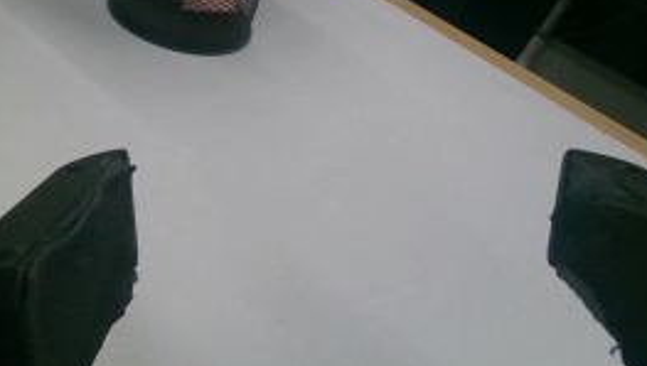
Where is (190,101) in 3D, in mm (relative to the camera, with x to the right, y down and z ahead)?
(-62, -38, 247)

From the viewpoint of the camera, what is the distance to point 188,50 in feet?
0.907

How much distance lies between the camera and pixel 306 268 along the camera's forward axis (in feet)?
0.647

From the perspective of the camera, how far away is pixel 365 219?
0.229 metres

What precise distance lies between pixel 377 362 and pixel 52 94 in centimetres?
16.5

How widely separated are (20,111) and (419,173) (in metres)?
0.181

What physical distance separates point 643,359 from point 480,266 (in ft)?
0.506

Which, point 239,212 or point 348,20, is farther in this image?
point 348,20

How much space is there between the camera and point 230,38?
28.6 cm

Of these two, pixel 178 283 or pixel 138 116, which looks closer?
pixel 178 283

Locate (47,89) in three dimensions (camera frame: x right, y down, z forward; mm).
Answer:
(-116, -39, 217)

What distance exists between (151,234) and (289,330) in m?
0.057

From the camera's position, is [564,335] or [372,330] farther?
[564,335]

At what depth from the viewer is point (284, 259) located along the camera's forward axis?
197 mm

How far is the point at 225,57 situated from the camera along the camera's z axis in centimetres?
28.8

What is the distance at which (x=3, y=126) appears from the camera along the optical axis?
19.3cm

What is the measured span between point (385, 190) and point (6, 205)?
154 millimetres

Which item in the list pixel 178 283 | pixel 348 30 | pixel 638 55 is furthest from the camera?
pixel 638 55

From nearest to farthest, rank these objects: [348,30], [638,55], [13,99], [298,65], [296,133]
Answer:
[13,99]
[296,133]
[298,65]
[348,30]
[638,55]

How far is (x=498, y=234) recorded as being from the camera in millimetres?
256

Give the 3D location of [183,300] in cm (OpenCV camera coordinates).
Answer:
(-4.4, 3.7, 16.9)

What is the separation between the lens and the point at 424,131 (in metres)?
0.304

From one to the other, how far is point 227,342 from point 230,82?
14.7cm
